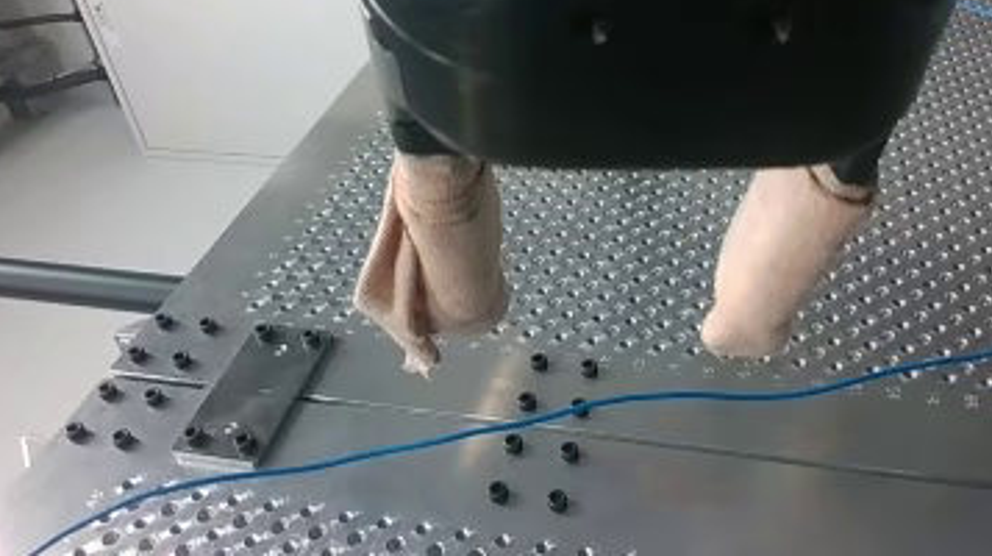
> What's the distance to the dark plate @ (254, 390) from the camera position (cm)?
48.1 cm, roughly.
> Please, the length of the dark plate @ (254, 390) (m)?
around 0.098 m
